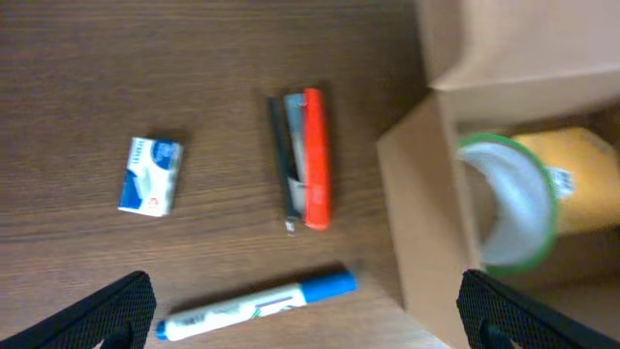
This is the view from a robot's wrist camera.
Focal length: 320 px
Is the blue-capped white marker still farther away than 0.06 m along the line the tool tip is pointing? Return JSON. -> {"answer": true}
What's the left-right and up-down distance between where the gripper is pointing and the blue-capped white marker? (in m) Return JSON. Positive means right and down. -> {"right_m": -0.036, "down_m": 0.101}
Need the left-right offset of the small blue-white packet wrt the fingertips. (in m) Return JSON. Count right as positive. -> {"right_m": -0.111}
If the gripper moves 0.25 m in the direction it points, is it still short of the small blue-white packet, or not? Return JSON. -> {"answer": false}
